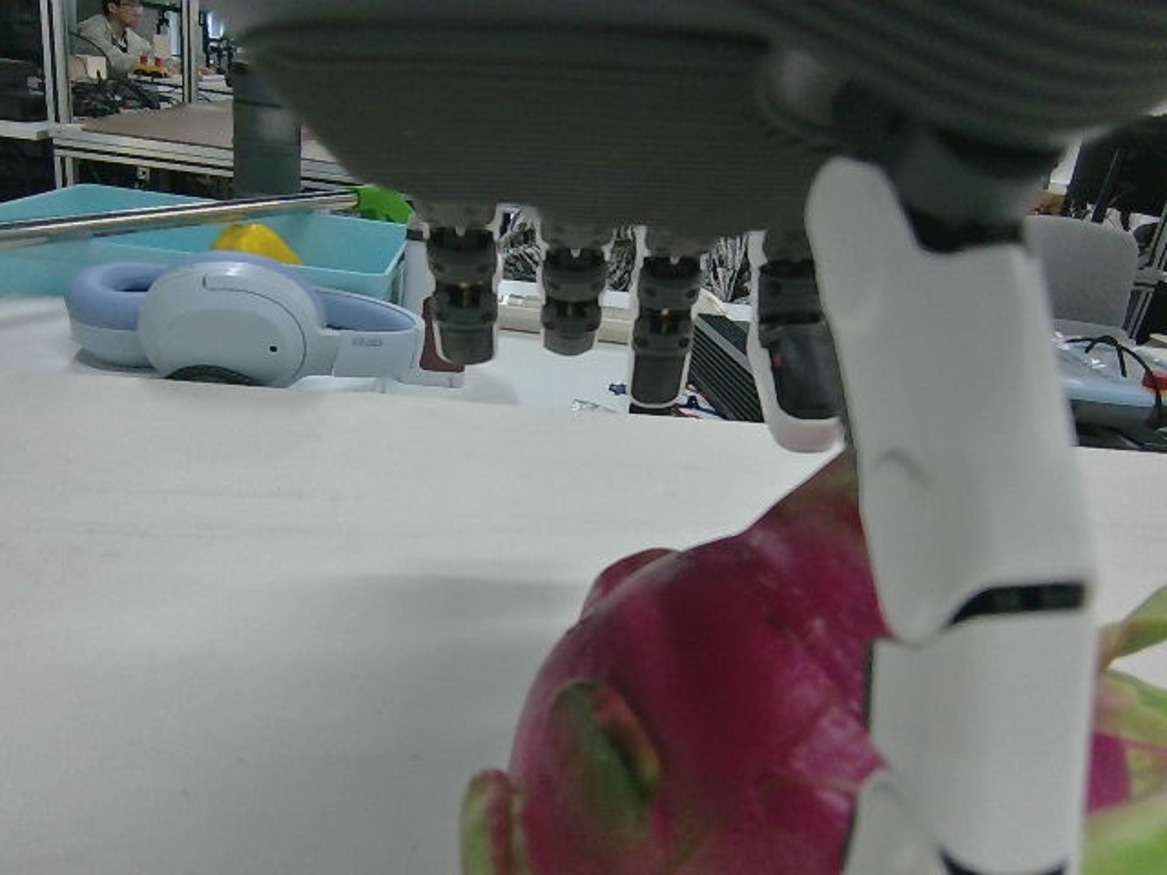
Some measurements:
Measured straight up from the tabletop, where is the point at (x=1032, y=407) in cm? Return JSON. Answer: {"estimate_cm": 15.7}
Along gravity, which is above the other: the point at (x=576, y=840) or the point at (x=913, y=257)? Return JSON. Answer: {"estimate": "point at (x=913, y=257)"}
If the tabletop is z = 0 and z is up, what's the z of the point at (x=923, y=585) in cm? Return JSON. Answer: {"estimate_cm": 14.1}
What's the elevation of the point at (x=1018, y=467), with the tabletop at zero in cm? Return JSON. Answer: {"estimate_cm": 15.2}
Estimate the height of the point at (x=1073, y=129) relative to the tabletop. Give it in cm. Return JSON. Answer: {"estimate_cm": 17.8}
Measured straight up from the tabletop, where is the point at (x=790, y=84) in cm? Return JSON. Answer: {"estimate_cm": 17.8}
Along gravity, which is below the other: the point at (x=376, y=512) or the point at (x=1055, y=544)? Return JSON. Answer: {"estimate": "point at (x=376, y=512)"}
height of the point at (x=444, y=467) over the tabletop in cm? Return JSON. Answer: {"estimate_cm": 0.0}
